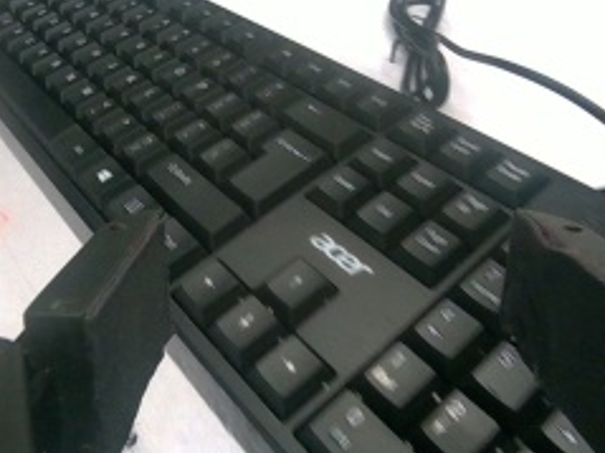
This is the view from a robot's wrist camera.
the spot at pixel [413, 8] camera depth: 30.8 centimeters
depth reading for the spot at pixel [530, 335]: 9.4 centimeters
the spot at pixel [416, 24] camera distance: 28.4 centimeters
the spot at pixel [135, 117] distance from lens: 24.0 centimeters
